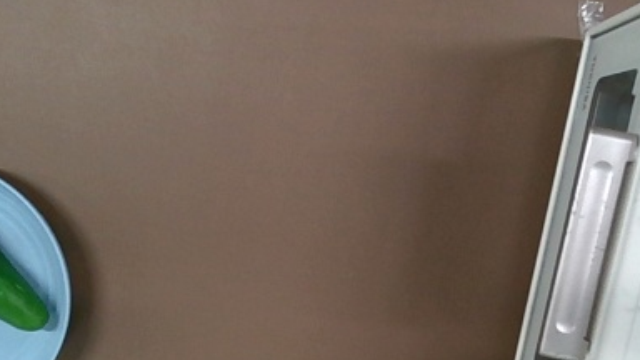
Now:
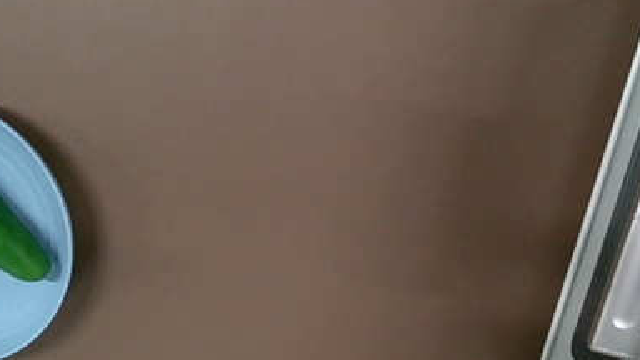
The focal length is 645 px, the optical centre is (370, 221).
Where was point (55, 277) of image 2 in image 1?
[53, 326]
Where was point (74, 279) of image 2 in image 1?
[71, 328]
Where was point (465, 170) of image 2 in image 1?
[430, 209]
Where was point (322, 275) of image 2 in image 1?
[303, 313]
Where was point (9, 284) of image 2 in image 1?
[9, 334]
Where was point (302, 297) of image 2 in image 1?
[285, 335]
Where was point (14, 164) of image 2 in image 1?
[15, 222]
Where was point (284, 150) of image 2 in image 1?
[263, 199]
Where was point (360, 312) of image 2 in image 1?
[341, 347]
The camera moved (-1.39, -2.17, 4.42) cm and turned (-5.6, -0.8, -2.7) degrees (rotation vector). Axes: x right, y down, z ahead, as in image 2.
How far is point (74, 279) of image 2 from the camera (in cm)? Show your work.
Match in image 1: (71, 328)
Lens distortion: small
Without the rotation = (71, 328) rotated by (5.6, 0.8, 2.7) degrees = (82, 250)
Shift in y = 250 - 279 = -29 px
Pixels from centre = 250 - 221 = 29 px
Depth = (focal length * move down - pixels from centre * move ahead) / shift = (645 * (-2.17) - 29 * 4.42) / (-29) = (-1399.65 - 128.18) / (-29) = -1527.83 / (-29) = 52.7 cm
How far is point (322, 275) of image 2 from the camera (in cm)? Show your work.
Match in image 1: (303, 313)
Lens distortion: small
Without the rotation = (303, 313) rotated by (5.6, 0.8, 2.7) degrees = (310, 246)
Shift in y = 246 - 275 = -29 px
Pixels from centre = 246 - 221 = 25 px
Depth = (focal length * move down - pixels from centre * move ahead) / shift = (645 * (-2.17) - 25 * 4.42) / (-29) = (-1399.65 - 110.5) / (-29) = -1510.15 / (-29) = 52.1 cm
